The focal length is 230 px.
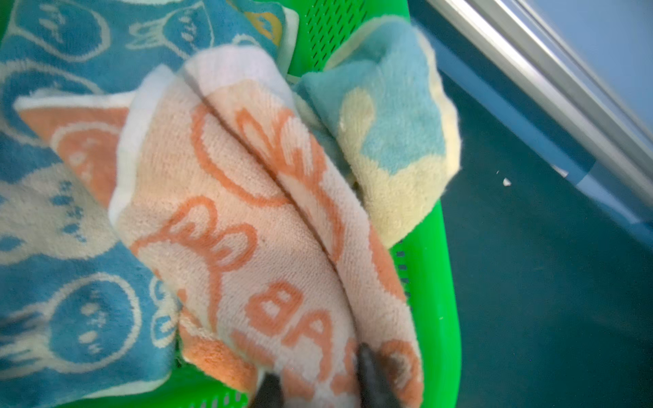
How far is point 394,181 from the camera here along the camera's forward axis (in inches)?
3.66

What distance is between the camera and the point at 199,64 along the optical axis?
93mm

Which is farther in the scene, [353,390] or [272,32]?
[272,32]

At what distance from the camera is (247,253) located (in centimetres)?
9.2

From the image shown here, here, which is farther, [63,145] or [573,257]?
[573,257]

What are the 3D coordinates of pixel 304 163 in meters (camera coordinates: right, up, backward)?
(-0.007, 0.019, -0.090)

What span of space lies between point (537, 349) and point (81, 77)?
18.56 inches

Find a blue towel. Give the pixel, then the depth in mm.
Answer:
[70,310], 123 mm

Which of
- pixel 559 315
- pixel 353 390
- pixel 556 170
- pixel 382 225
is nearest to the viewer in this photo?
pixel 353 390

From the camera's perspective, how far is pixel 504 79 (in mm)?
238

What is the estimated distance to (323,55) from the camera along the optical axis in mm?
168

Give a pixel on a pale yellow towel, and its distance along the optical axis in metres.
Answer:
(389, 123), 0.089 metres

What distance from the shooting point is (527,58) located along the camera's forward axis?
0.691ft

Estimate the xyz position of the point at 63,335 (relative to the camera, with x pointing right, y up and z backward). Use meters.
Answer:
(-0.138, -0.060, -0.121)

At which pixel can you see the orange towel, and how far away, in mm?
(247, 218), 94 mm

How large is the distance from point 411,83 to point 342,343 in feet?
0.309

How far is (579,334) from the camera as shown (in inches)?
11.33

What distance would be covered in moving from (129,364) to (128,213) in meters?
0.096

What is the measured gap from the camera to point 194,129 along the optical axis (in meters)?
0.092

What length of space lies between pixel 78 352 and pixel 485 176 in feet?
1.232

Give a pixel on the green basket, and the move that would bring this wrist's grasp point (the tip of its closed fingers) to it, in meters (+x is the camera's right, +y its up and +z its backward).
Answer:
[434, 282], offset (0.056, 0.019, -0.020)
